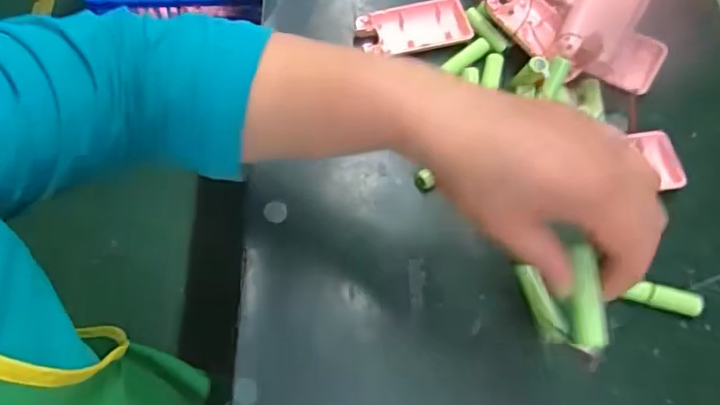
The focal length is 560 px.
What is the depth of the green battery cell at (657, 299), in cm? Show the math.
Opposite edges: (629, 289), (703, 309)
Real size: about 5.3 cm
Apparent size = sqrt((703 - 629)^2 + (309 - 289)^2) = 77 px
Depth = focal length * real size / apparent size = 560 * 5.3 / 77 = 38.5 cm
